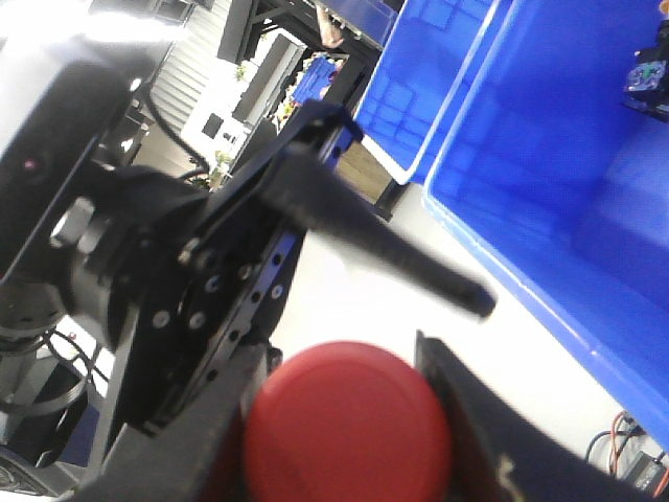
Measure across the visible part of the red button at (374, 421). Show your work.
Real size ≈ 3.4 cm
Endpoints: (248, 421), (446, 421)
Size in pixels = 446 − 248 = 198 px
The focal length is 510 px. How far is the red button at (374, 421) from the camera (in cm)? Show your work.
Distance from the camera = focal length × real size ÷ size in pixels = 510 × 3.4 ÷ 198 = 8.8 cm
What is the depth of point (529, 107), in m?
0.47
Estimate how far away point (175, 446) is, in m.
0.07
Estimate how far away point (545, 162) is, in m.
0.49
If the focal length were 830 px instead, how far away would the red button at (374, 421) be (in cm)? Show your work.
Distance from the camera = focal length × real size ÷ size in pixels = 830 × 3.4 ÷ 198 = 14.3 cm
